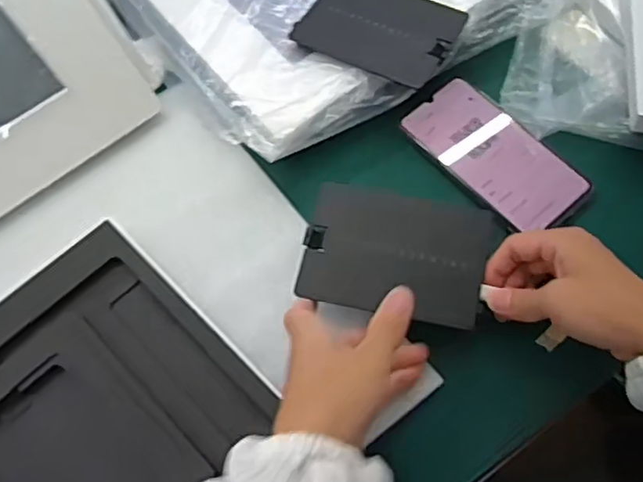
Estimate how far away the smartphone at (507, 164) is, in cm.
47.7
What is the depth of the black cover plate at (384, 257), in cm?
41.3
